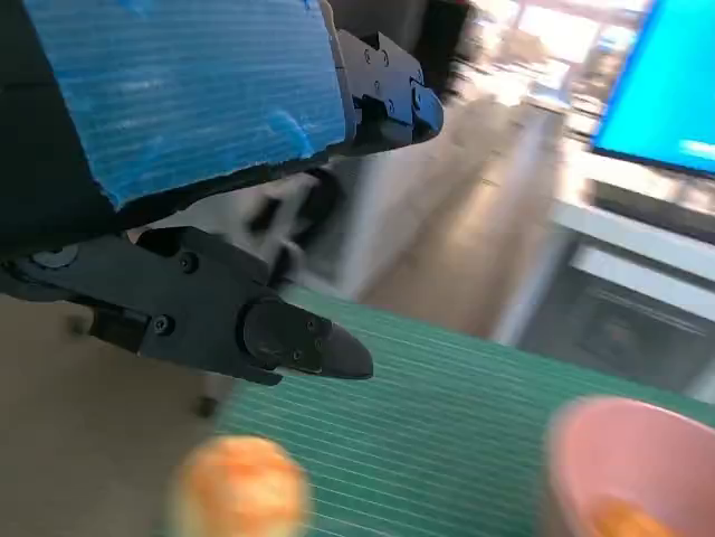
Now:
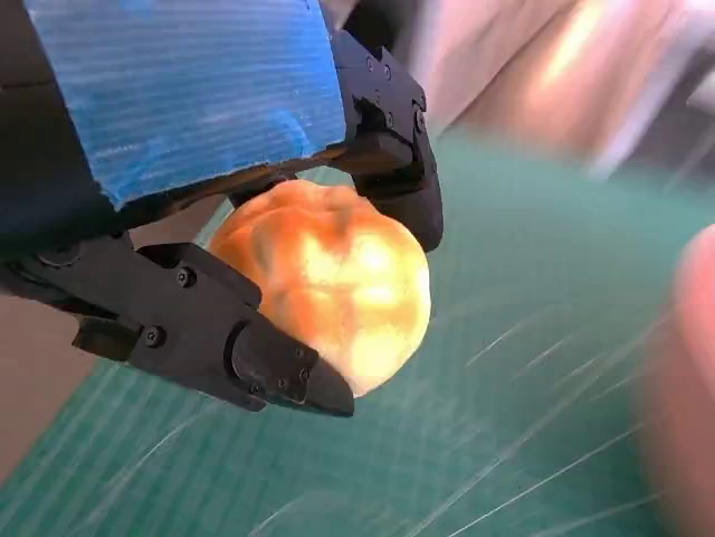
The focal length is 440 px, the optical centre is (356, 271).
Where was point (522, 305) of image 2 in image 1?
[452, 463]
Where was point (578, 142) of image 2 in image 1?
[487, 291]
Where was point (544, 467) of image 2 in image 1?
out of view
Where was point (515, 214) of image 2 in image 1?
[444, 389]
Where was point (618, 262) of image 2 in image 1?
[515, 426]
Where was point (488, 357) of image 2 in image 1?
[432, 505]
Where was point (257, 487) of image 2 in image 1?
out of view
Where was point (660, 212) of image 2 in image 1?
[541, 384]
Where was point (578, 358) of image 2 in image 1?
[492, 503]
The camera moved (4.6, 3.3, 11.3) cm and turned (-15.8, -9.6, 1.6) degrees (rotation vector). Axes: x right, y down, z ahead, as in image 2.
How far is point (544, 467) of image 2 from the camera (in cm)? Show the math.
Same point in image 1: out of view, so can't triangulate
Depth ~ 18.5 cm
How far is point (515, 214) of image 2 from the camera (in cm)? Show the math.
Same point in image 1: (444, 389)
Lens distortion: small
Without the rotation = (444, 389) rotated by (15.8, 9.6, -1.6) degrees = (522, 264)
Parallax in y = 264 - 214 = 50 px
Pixels from centre = 264 - 271 = -7 px
Depth = (focal length * move down - pixels from centre * move ahead) / parallax = (440 * 3.3 - (-7) * 11.3) / 50 = (1452 - (-79.1)) / 50 = 1531.1 / 50 = 30.6 cm
